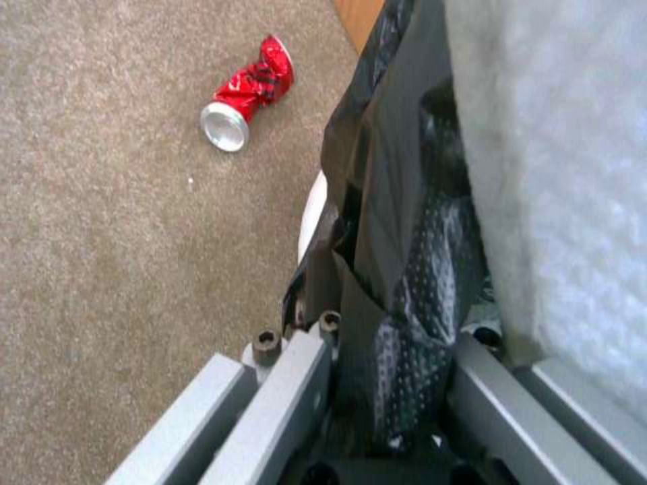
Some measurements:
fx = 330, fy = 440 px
### The point at column 170, row 133 vs the point at column 474, row 191: is the first one nearer the camera? Write 1 for yes and 0 for no.
0

### The crushed red can seen at column 248, row 91 vs the point at column 73, row 312: is the first one nearer the camera? Write 1 for yes and 0 for no.
0

### The point at column 591, row 438 vs the point at column 138, row 203: is the first one nearer the camera? Write 1 for yes and 0 for no.
1

